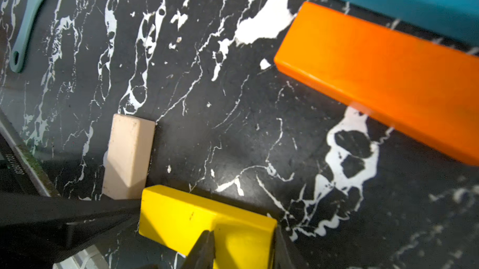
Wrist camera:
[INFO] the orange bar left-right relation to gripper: right
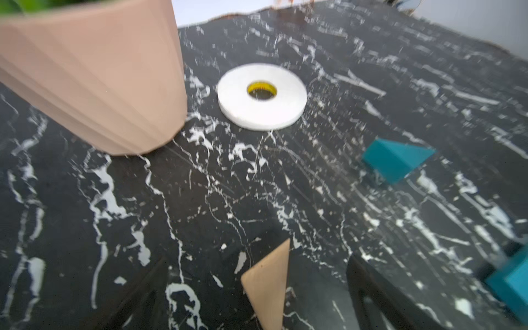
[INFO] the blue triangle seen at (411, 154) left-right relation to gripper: right
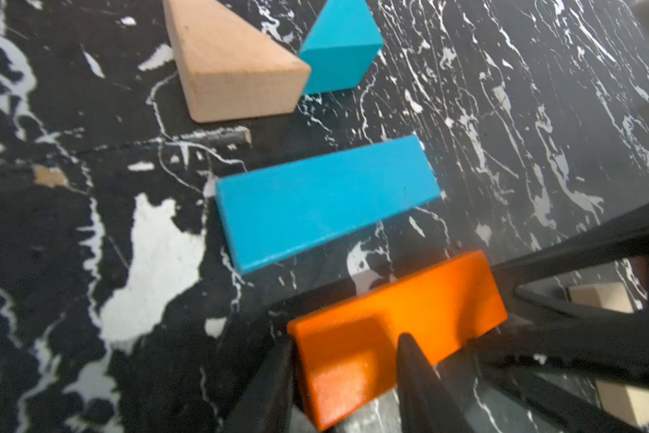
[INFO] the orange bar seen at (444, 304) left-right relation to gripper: right
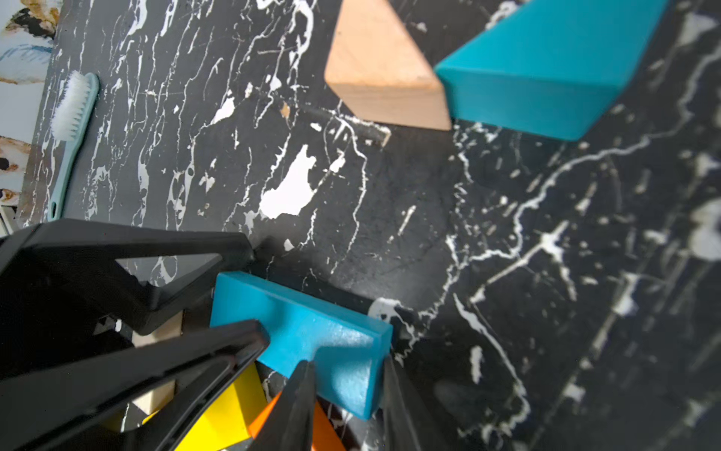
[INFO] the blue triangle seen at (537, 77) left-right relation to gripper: right
